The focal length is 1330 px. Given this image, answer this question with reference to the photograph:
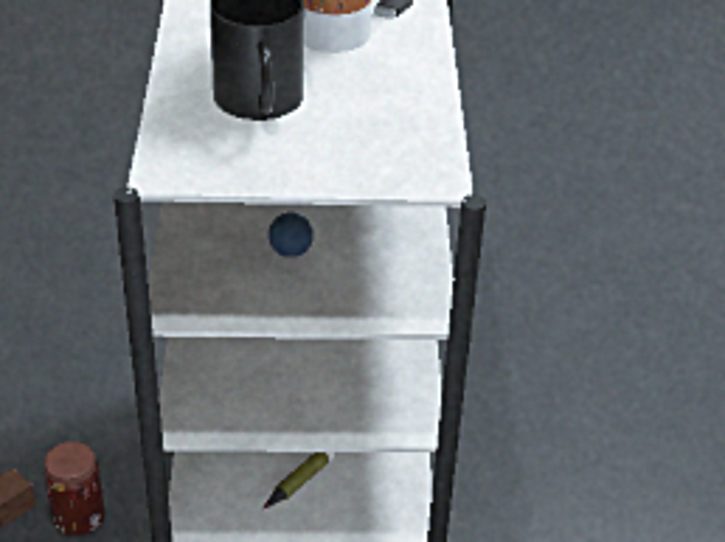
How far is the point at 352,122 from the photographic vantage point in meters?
1.18

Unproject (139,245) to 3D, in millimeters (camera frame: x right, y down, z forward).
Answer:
(-185, -21, 1113)

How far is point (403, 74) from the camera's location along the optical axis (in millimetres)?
1251

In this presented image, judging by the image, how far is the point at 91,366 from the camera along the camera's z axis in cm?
179.6

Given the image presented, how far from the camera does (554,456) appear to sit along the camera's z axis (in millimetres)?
1693

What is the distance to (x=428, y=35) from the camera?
4.300 ft

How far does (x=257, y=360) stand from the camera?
4.505ft

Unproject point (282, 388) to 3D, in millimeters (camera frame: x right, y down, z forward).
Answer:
(-81, 119, 1342)

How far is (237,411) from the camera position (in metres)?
1.31

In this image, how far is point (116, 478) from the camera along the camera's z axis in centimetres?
164.2
